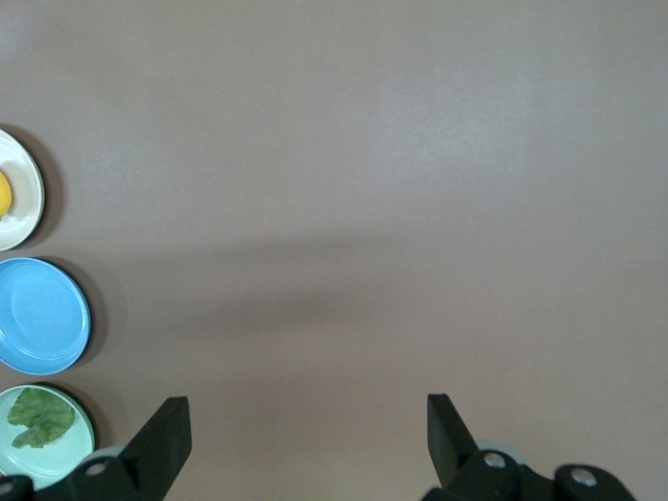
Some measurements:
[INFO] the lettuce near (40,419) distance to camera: 27.1 inches
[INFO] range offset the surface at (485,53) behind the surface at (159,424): 16.1 inches
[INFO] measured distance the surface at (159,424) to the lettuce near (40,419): 29.9 inches
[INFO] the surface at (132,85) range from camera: 23.2 inches
